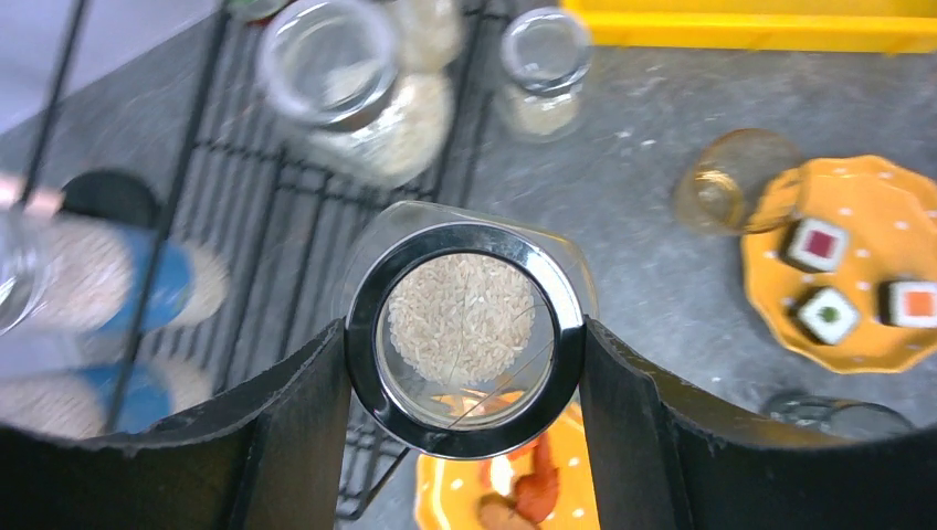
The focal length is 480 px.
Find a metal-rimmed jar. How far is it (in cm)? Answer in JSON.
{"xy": [545, 55], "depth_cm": 37.4}
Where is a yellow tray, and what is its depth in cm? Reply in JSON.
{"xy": [890, 27], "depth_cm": 39.5}
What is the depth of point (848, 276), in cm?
43.2
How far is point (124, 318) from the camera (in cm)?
25.1
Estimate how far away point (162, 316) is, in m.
0.281
